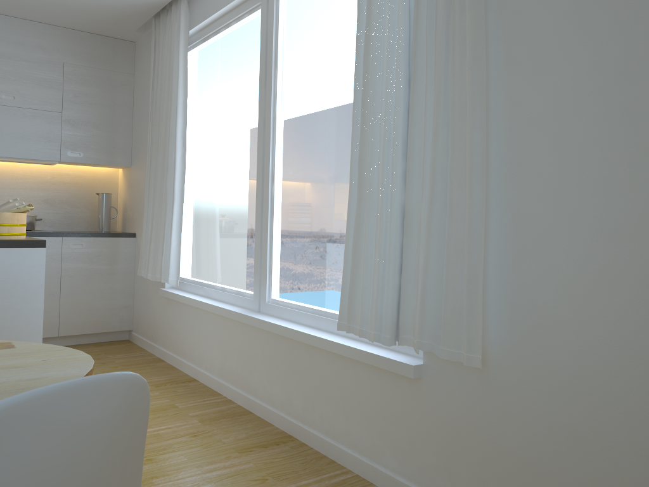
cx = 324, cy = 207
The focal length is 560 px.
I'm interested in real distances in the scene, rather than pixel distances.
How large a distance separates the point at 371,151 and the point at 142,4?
9.40ft

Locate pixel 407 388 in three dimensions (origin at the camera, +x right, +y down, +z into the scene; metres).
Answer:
(0.32, 0.70, 2.19)

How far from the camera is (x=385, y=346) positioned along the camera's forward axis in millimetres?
2390

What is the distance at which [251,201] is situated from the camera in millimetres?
3462

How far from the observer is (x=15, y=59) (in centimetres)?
460

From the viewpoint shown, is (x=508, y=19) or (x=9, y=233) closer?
(x=508, y=19)

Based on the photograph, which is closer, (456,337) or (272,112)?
(456,337)

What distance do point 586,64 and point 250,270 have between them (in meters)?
2.32

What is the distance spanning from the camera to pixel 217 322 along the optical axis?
3.57m

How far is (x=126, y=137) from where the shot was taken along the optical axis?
16.8 feet

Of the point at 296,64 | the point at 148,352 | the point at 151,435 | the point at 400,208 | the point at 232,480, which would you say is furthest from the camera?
the point at 148,352

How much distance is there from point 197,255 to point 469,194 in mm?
2657

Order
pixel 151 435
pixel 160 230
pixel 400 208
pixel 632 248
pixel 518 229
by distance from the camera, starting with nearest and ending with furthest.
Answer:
pixel 632 248
pixel 518 229
pixel 400 208
pixel 151 435
pixel 160 230

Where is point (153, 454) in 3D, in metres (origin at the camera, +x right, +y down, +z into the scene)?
(-0.78, 1.12, 2.56)

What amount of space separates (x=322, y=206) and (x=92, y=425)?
7.50ft

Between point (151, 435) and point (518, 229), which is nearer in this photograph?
point (518, 229)

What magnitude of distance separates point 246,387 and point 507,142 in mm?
2144

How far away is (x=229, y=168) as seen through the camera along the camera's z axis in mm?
3725

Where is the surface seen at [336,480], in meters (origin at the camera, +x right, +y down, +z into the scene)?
(0.05, 1.14, 2.34)

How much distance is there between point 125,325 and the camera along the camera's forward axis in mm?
4898

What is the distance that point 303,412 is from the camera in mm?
2760

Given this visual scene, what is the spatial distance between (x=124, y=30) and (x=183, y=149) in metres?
1.54

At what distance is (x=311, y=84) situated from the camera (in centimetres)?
297
